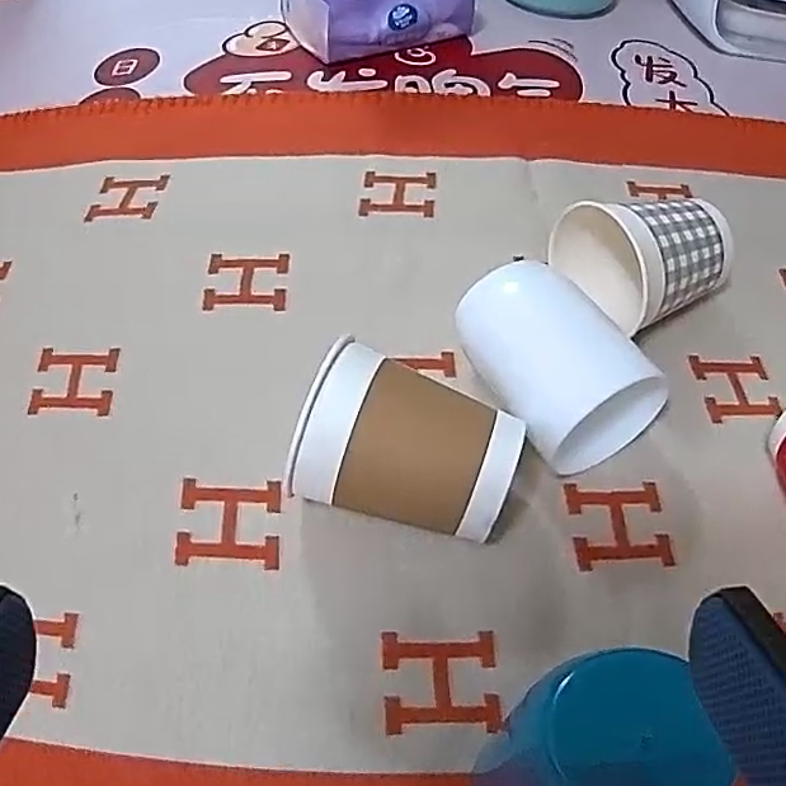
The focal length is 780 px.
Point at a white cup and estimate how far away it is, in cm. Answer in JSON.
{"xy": [555, 365], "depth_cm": 32.6}
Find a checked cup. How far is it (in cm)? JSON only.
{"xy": [657, 263], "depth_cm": 35.6}
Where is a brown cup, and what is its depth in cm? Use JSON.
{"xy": [409, 447], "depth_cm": 29.8}
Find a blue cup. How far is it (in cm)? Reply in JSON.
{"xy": [599, 758], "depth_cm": 18.3}
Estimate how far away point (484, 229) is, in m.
0.459
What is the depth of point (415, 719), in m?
0.283
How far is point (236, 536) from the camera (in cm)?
33.6
